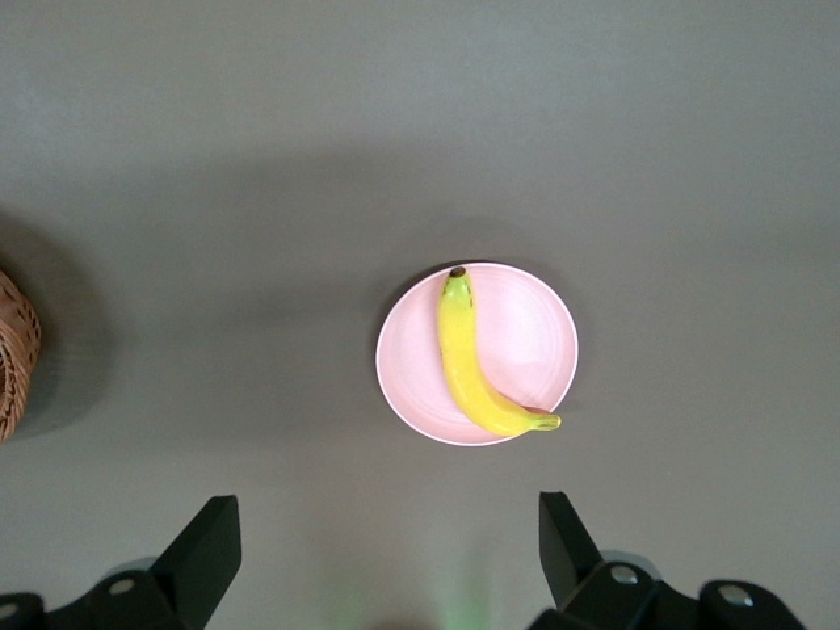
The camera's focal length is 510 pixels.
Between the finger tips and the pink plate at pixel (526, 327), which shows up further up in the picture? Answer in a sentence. In the picture, the pink plate at pixel (526, 327) appears further up.
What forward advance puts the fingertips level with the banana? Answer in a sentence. The along-axis distance from the fingertips to the banana works out to 34.4 centimeters.
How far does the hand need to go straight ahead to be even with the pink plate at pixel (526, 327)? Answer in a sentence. The fingertips would draw level with the pink plate after a forward move of 34.9 centimeters.
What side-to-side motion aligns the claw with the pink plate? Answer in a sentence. The side offset from the fingertips to the pink plate works out to 11.8 centimeters right.
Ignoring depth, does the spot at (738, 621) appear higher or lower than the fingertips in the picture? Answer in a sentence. The spot at (738, 621) is lower in the picture.
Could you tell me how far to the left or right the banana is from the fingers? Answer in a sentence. The left-right offset of the banana with respect to the end effector is 8.6 centimeters right.
